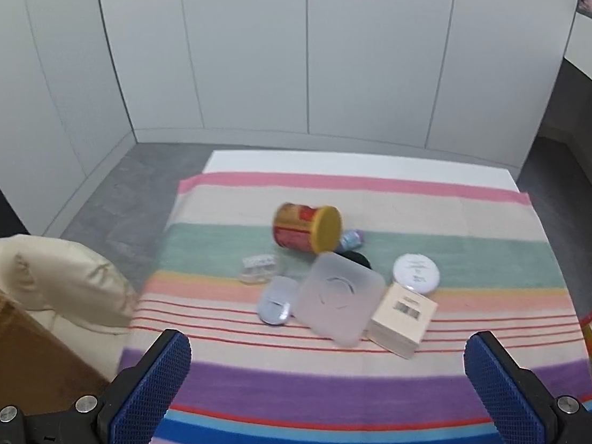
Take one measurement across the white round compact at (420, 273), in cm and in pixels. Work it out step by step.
Actual size ~ 5.9 cm
Endpoints: (394, 261), (439, 283)
Size in pixels = sqrt((439 - 394)**2 + (283 - 261)**2) = 50 px
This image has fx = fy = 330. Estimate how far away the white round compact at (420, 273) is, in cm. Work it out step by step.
Depth = focal length * actual size / size in pixels = 330 * 5.9 / 50 = 38.9 cm
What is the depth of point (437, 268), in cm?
39.0
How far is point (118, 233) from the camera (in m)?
1.029
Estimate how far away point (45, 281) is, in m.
0.316
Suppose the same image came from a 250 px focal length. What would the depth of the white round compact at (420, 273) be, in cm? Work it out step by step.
Depth = focal length * actual size / size in pixels = 250 * 5.9 / 50 = 29.5 cm
